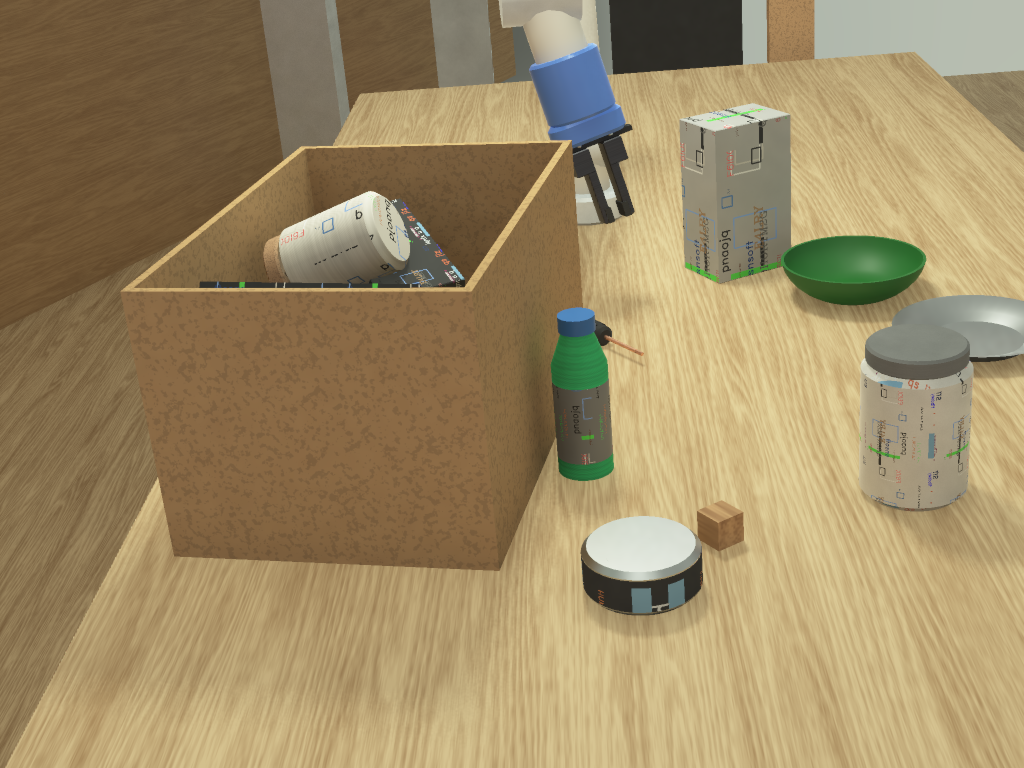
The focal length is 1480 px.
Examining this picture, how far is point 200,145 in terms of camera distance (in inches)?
184.27

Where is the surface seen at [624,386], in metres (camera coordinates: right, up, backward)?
(0.104, -0.002, -1.366)

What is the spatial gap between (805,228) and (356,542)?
83.4 centimetres

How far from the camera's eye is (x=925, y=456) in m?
1.088

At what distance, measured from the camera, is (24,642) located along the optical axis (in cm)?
259.1

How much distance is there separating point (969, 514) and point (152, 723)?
0.606 metres

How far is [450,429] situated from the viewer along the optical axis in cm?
104.5

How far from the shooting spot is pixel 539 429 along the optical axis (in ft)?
3.987

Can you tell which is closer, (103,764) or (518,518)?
(103,764)

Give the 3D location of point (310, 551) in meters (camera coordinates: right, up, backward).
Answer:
(-0.152, -0.127, -1.115)

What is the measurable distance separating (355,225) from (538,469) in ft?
0.820

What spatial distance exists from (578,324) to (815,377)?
30.0cm

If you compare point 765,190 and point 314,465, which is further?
point 765,190

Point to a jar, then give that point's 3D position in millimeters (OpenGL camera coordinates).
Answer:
(915, 417), at (294, -24, -1077)

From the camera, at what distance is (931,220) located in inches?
67.67

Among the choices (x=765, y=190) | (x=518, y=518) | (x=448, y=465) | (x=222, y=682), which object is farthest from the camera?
(x=765, y=190)

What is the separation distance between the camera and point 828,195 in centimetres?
183.7

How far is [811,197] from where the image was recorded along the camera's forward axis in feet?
6.020
